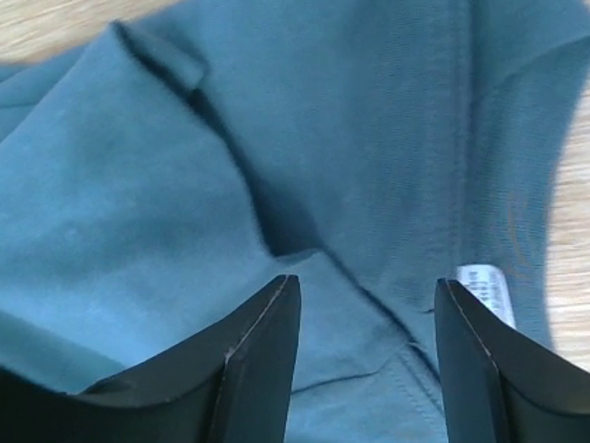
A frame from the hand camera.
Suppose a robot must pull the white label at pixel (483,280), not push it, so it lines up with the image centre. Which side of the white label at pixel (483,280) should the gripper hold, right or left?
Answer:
Left.
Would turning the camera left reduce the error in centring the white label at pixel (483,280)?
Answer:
No.
